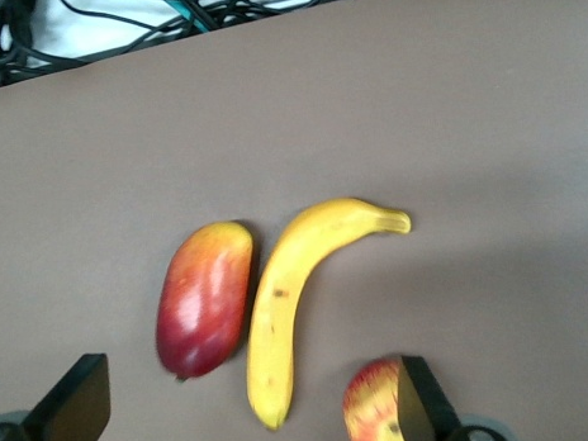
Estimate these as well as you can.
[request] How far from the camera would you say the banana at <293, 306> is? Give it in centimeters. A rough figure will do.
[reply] 36 centimeters
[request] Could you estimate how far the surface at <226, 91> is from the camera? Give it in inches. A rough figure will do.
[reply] 16 inches
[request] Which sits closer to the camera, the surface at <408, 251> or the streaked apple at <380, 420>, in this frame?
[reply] the streaked apple at <380, 420>
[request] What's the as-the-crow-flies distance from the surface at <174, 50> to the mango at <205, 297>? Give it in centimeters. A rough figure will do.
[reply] 21 centimeters
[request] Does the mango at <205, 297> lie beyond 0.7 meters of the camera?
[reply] nope
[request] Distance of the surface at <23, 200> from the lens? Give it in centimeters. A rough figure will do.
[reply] 43 centimeters
